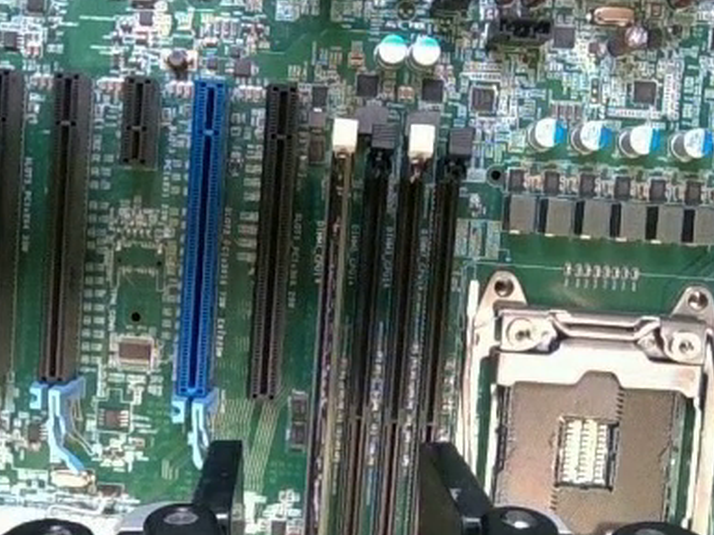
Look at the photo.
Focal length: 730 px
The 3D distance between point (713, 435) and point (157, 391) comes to 164 millimeters.
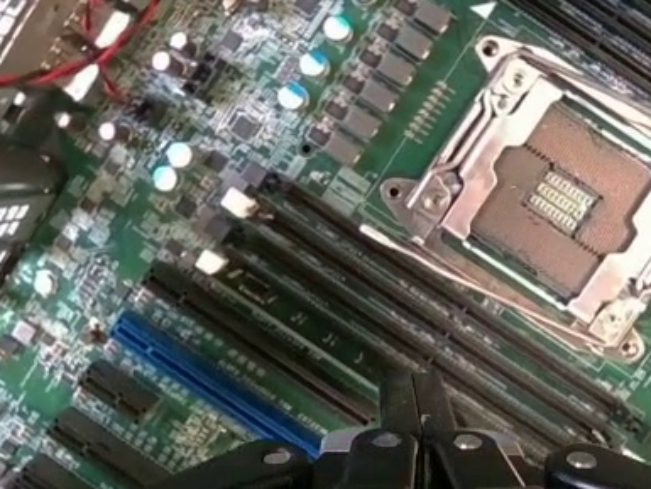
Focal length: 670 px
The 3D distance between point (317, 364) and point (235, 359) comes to 29 millimeters.
